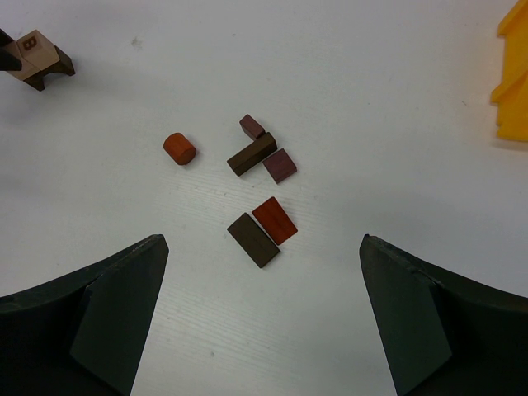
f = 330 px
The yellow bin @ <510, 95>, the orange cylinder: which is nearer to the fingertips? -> The orange cylinder.
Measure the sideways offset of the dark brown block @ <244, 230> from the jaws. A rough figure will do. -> 0.02 m to the left.
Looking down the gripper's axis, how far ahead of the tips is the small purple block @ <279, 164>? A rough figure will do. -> 0.19 m.
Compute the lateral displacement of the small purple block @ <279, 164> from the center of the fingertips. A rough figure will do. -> 0.02 m to the right.
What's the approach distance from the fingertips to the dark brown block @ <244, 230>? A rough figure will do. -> 0.13 m.
